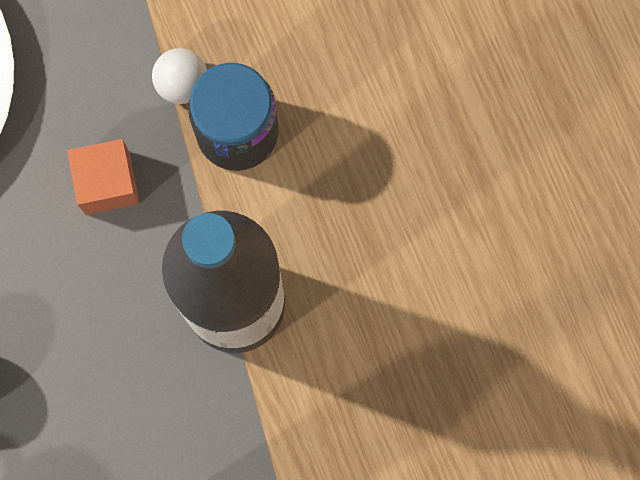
**Question:** From this photo, how wide is the jar?
**Answer:** about 6.4 cm

**Question:** whats closer to the camera the bottle or the block
**Answer:** the bottle

**Question:** Quick check: the block wider than 2 cm? Return a boolean.
**Answer:** true

**Question:** I'm curious how wide the ball is.
**Answer:** about 3.3 cm

**Question:** Depth estimate for the jar, please.
**Answer:** about 114.4 cm

